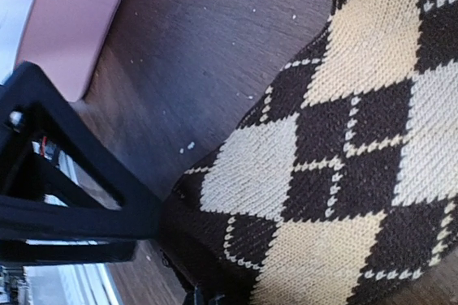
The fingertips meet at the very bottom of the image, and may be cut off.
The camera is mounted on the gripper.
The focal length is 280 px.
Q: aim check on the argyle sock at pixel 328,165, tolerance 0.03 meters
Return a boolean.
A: False
